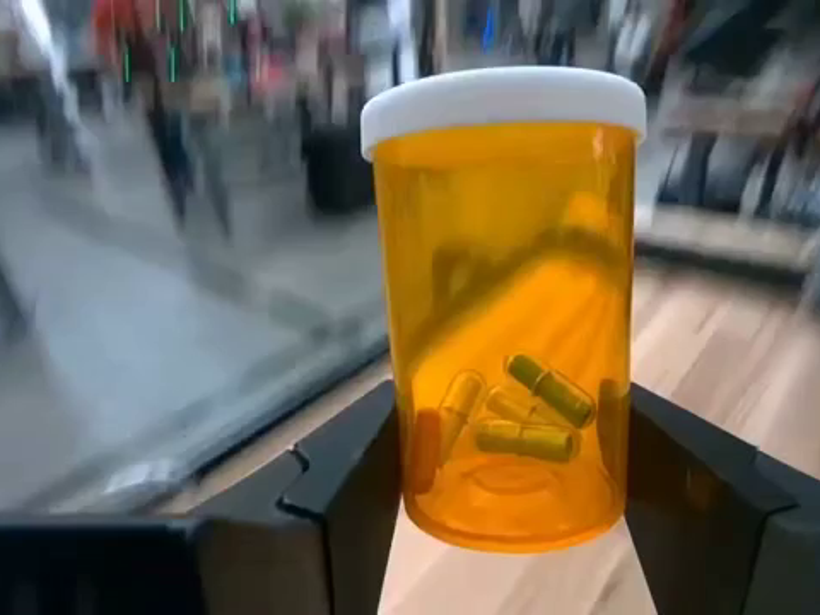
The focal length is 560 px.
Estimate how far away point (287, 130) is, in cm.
377.8
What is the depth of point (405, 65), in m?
4.108
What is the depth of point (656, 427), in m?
0.082
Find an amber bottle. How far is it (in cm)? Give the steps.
Position in the image: (509, 308)
Endpoints: (503, 69), (503, 552)
Apparent span = 552 - 69 = 483 px
Real span ≈ 7.3 cm
Depth = focal length * real span / apparent span = 560 * 7.3 / 483 = 8.5 cm
